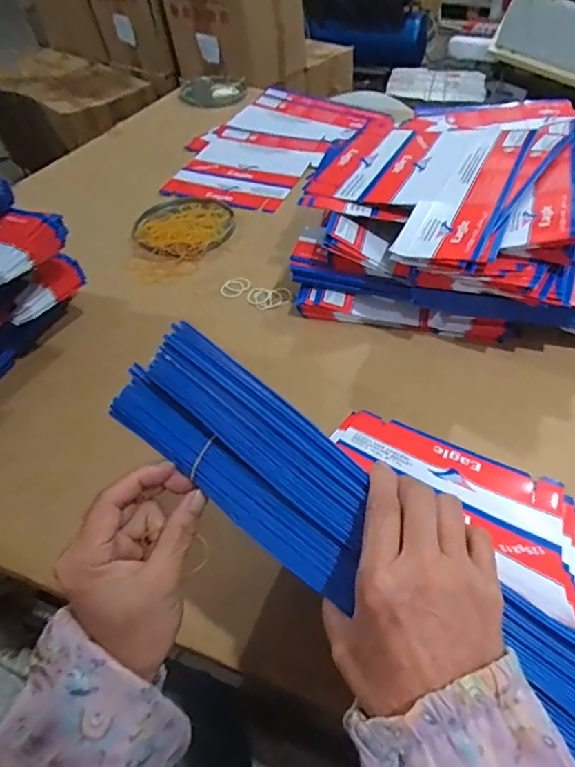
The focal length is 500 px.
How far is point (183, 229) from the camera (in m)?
0.867
